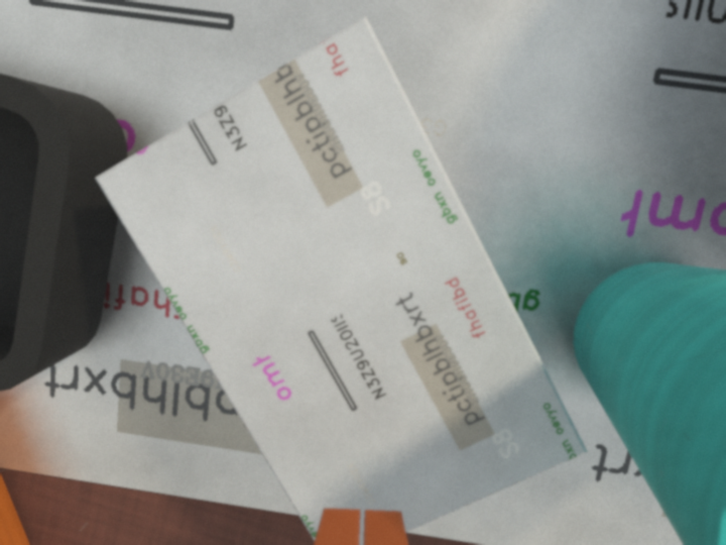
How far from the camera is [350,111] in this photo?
0.125 m

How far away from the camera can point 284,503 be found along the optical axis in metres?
0.183

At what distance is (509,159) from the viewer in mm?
159

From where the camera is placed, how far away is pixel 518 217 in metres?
0.161

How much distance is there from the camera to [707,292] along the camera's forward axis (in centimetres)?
11.2

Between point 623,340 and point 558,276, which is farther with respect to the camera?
point 558,276

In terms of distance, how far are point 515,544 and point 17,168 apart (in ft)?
0.651

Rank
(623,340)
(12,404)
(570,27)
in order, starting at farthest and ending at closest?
(12,404) > (570,27) > (623,340)

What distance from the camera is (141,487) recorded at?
18.5cm

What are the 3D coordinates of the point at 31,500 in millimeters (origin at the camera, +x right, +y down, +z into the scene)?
(-116, 80, 190)

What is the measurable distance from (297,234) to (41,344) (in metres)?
0.077

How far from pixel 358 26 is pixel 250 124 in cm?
3.3

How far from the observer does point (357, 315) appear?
133 millimetres

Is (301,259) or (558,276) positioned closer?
(301,259)

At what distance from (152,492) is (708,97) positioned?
0.213 metres

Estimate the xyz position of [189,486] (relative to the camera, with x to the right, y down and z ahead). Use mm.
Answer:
(-59, 73, 184)

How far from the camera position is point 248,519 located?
186 millimetres
